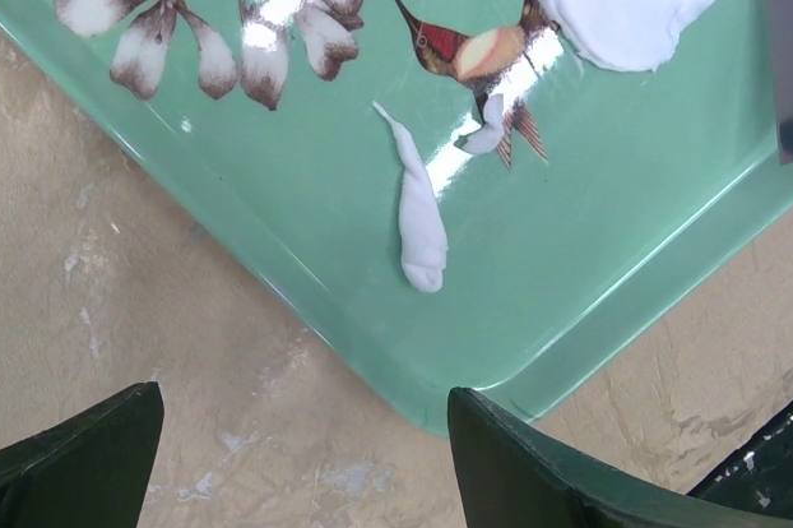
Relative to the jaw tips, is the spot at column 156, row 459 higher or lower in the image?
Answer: Lower
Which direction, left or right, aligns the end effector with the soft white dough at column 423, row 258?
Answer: Right
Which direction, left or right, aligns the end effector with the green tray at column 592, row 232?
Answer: Right
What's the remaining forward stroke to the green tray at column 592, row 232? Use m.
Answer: 0.077 m
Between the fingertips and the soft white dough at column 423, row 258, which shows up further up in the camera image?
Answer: The soft white dough at column 423, row 258
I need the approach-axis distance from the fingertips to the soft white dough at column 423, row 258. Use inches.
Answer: 2.5 in
